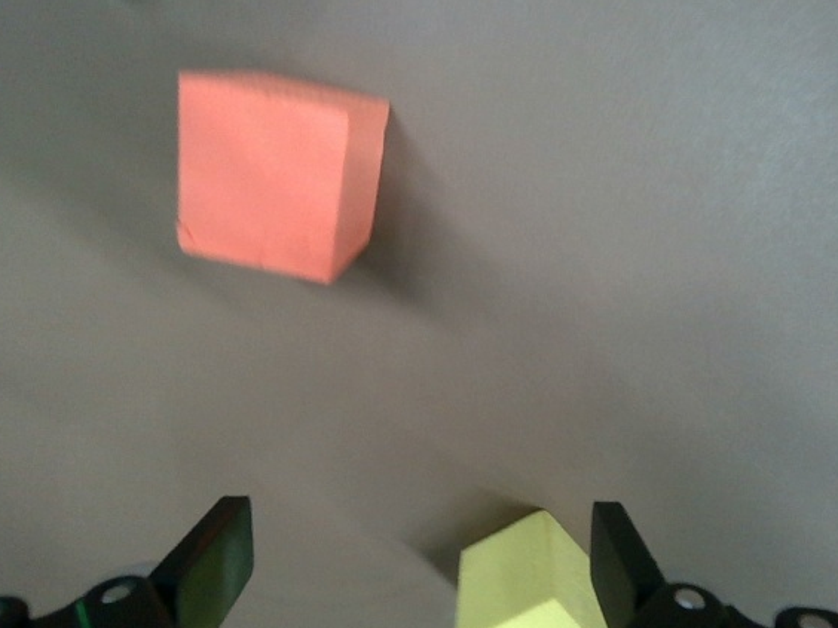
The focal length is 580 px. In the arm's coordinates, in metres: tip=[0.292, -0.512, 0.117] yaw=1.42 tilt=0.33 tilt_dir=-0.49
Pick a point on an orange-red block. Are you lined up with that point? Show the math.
Orange-red block: at (277, 174)
Spot straight below the gripper: (466, 340)
Gap right in the image ≈ -0.058 m
Gap up in the image ≈ 0.088 m
Image right, in the arm's axes = (cos(yaw), sin(yaw)) = (cos(1.42), sin(1.42)) = (0.150, 0.989)
Image up, in the arm's axes = (-sin(yaw), cos(yaw)) = (-0.989, 0.150)
Move = gap right * image right + gap up * image up = -0.058 * (0.150, 0.989) + 0.088 * (-0.989, 0.150) = (-0.096, -0.044) m
Target = tip + move = (0.292, -0.512) + (-0.096, -0.044) = (0.196, -0.556) m
Distance to move = sqrt((-0.096)^2 + (-0.044)^2) = 0.106 m
Lined up (within 0.02 m)? 0.106 >= 0.02, so no
